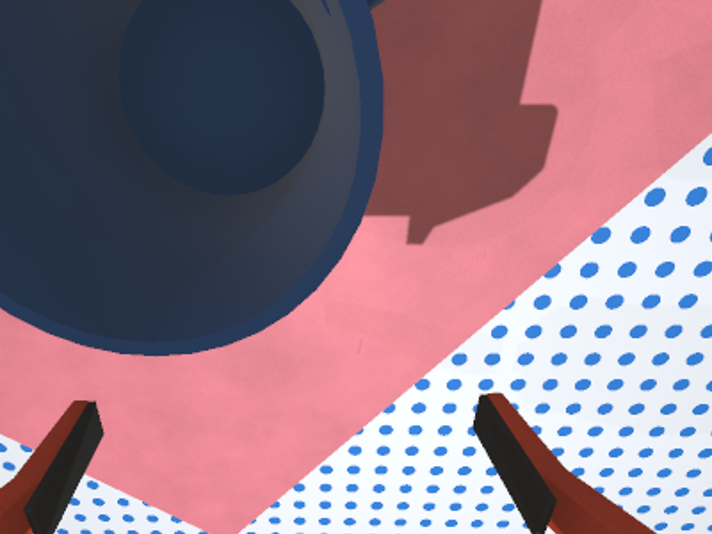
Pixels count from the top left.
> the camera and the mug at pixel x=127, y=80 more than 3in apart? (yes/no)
Yes
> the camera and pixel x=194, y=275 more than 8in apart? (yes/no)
No
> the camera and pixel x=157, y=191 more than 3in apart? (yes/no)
Yes
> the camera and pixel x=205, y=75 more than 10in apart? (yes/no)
No
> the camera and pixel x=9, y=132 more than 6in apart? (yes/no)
No
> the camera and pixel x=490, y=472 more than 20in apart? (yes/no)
No
